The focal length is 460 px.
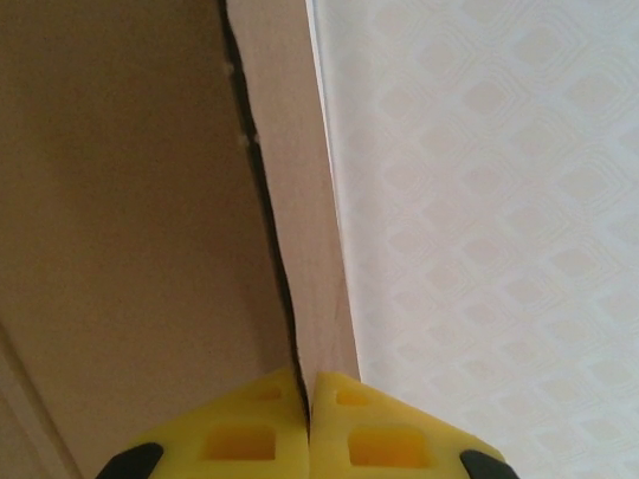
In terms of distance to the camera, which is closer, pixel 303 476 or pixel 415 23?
pixel 303 476

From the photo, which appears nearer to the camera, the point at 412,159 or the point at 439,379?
the point at 412,159

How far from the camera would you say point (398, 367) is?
1.663ft

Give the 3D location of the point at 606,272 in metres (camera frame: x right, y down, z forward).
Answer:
(0.219, 0.025, 0.356)

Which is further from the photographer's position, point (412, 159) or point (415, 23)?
point (412, 159)

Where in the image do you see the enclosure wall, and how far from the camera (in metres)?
(522, 208), 0.371 metres

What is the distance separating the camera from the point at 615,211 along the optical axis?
1.103 ft

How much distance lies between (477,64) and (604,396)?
29.7cm

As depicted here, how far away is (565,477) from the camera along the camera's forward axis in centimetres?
44.8

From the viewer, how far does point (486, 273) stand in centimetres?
40.8

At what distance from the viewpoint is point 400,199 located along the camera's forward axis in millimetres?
425

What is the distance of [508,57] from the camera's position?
33.5 centimetres

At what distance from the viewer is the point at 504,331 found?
1.381 ft

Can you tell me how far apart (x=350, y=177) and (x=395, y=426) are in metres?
0.383

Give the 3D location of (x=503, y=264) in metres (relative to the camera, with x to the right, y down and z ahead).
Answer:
(0.156, 0.021, 0.397)

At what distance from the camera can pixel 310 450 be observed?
0.063 m

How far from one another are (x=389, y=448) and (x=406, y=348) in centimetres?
43.5

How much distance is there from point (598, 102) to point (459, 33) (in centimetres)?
10.7
